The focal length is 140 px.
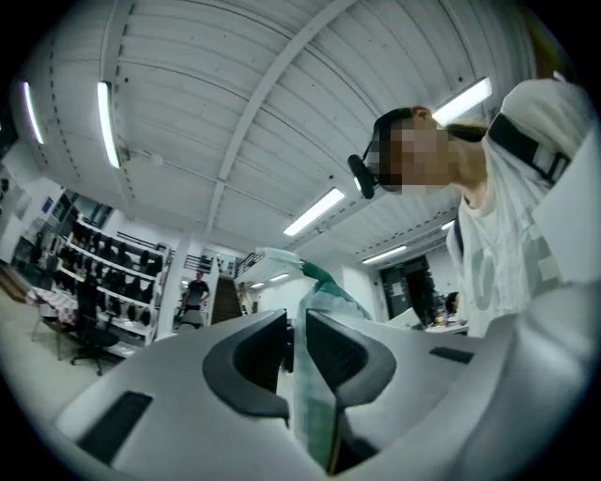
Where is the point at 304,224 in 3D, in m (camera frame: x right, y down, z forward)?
(0.085, -0.262, 2.216)

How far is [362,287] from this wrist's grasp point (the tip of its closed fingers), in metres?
4.491

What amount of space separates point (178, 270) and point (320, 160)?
3.084 metres

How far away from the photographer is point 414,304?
153.59 inches

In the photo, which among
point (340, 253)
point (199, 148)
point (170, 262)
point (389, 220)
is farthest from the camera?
point (340, 253)

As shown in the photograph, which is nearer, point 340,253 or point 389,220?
point 389,220

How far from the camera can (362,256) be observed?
4.148m

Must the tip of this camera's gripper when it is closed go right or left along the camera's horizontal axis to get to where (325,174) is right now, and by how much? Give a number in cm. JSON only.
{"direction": "right", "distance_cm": 36.2}

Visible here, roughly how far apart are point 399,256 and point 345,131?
178.29 inches

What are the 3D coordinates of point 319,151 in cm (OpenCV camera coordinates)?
(25.4, -110.9, 158.6)

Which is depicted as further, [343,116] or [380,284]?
[380,284]

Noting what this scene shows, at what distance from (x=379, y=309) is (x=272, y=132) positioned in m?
5.457

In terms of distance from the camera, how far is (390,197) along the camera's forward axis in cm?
221.8

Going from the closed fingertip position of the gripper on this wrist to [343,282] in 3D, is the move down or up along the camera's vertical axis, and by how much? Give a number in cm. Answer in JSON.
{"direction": "down", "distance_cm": 105.7}

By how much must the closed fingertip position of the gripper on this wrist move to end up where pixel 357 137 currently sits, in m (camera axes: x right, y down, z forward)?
(0.679, -1.276, 1.283)

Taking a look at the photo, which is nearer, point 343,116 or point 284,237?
point 343,116

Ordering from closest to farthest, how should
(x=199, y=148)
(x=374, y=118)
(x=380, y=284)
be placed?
(x=374, y=118) < (x=199, y=148) < (x=380, y=284)

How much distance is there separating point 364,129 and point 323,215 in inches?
64.61

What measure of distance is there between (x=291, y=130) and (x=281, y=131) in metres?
0.117

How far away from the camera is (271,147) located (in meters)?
1.524

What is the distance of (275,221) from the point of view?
2.852 m

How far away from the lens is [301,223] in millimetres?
2191

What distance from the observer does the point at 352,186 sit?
2.065 m

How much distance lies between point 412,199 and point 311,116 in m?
2.322

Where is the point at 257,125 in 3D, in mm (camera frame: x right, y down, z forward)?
(-458, -1275, 1278)

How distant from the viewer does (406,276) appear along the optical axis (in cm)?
437.5

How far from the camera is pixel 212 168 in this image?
1696 millimetres
